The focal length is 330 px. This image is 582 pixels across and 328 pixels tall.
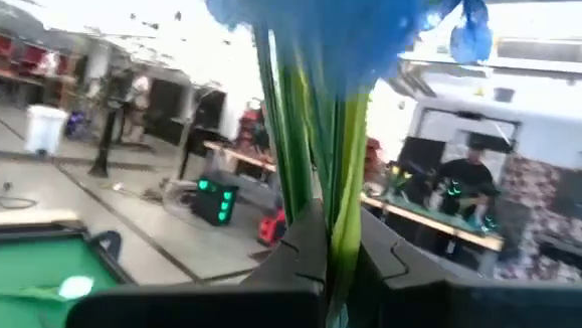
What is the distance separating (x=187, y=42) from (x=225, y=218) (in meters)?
2.80

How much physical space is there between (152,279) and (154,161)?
9.057 feet

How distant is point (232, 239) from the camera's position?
3.23 m

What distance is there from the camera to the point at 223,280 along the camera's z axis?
2462mm

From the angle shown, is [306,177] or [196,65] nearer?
[306,177]

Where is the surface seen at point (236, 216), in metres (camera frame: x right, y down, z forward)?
(-0.648, 0.629, 3.913)

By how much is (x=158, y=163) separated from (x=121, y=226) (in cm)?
194.1

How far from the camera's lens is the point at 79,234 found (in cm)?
76.4

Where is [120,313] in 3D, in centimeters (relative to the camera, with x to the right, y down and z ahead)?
(-1.8, 1.6, 3.5)

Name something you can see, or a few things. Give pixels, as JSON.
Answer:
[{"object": "blossoms", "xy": [312, 21]}]

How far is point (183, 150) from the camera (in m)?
4.26

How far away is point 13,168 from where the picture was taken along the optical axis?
11.025 feet

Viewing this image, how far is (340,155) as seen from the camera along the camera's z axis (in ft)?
0.27

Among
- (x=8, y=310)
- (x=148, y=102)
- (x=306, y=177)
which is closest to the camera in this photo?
(x=306, y=177)

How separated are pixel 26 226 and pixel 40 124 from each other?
4091 mm

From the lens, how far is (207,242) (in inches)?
119.42

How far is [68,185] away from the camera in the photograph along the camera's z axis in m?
3.37

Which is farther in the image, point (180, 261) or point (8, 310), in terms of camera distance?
point (180, 261)
